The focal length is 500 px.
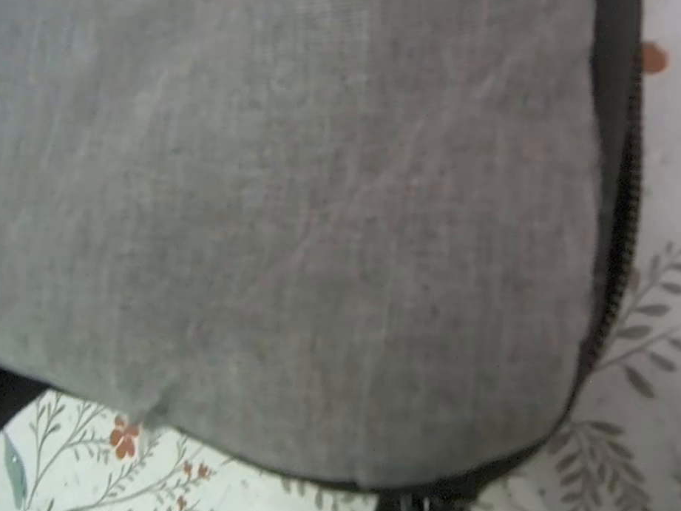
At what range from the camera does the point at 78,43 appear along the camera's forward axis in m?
0.136

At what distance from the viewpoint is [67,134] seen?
0.140 m

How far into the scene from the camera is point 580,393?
100 mm

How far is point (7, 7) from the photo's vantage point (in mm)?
163

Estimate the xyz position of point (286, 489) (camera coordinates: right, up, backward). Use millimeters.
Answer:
(-13, -59, -144)

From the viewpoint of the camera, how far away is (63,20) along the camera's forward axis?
142mm

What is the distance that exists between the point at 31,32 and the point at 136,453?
0.124m

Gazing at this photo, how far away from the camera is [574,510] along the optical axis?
9.9cm

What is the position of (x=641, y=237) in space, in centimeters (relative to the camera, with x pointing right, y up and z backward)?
(6.2, 0.3, -9.2)

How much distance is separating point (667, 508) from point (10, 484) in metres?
0.233

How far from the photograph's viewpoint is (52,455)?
208 millimetres

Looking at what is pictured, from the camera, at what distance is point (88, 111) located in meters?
0.133

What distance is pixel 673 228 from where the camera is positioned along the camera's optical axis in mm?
89

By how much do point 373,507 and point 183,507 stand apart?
0.068 m

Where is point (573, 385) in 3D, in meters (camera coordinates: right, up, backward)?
(0.049, -0.025, -0.098)
